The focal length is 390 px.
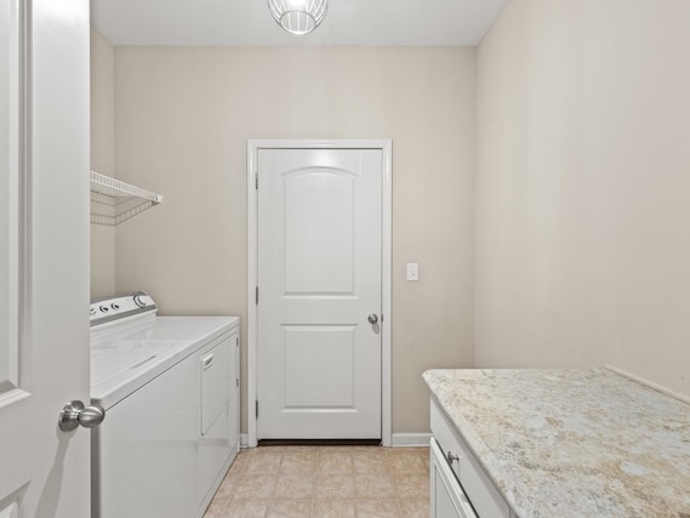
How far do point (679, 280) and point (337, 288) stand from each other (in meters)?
1.83

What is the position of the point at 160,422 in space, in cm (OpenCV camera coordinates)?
(-68, 60, 143)

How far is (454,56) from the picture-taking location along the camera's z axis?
2.58m

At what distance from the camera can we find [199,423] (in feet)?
5.95

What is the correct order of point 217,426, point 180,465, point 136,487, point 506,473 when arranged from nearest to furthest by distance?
point 506,473 → point 136,487 → point 180,465 → point 217,426

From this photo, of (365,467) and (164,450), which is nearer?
(164,450)

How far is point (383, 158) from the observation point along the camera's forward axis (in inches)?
102

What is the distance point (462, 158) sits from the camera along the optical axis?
102 inches

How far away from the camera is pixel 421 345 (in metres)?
2.61

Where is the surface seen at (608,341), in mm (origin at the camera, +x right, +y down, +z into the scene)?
(871, 273, 1304)

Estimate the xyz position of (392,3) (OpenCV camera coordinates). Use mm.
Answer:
(260, -1403, 2153)

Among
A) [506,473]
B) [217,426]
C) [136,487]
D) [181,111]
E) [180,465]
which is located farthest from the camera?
[181,111]

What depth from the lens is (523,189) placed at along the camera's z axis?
6.34 feet

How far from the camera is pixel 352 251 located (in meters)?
2.60

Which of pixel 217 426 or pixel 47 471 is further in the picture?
pixel 217 426

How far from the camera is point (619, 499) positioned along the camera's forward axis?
592 millimetres

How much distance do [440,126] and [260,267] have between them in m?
1.51

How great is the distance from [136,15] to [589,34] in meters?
2.32

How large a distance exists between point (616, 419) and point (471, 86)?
2.28m

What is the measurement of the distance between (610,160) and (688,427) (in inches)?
32.6

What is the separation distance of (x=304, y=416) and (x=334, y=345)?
0.51 m

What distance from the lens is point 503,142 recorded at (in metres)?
2.17

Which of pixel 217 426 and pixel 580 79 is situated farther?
pixel 217 426
